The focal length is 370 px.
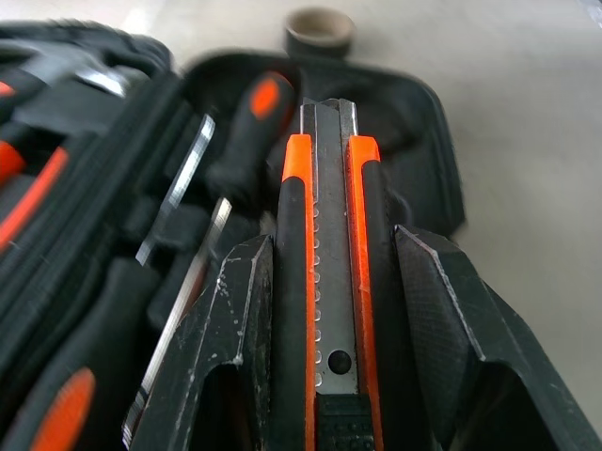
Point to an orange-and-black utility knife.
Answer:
(324, 272)

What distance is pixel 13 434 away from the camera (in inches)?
3.68

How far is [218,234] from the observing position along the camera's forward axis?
13.6cm

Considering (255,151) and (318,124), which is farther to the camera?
(255,151)

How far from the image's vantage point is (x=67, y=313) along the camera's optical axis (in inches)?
4.42

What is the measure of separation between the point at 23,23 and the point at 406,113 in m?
0.219

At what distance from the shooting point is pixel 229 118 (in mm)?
184

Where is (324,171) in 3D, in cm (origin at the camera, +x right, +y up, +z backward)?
(0.6, 1.5, -10.6)

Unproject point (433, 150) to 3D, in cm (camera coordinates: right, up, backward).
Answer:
(5.9, 3.4, -17.0)

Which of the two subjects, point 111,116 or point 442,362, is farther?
point 111,116

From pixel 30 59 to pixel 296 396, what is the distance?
0.227 metres

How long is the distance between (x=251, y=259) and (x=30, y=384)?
0.263 ft

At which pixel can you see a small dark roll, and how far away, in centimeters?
(321, 28), 26.6 centimeters

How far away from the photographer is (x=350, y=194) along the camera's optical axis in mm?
100

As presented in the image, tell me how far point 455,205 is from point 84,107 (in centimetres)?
17.5

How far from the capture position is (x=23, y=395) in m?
0.100

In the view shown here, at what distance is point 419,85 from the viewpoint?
0.631ft

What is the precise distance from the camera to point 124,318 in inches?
4.53

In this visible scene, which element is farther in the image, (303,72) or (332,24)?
(332,24)
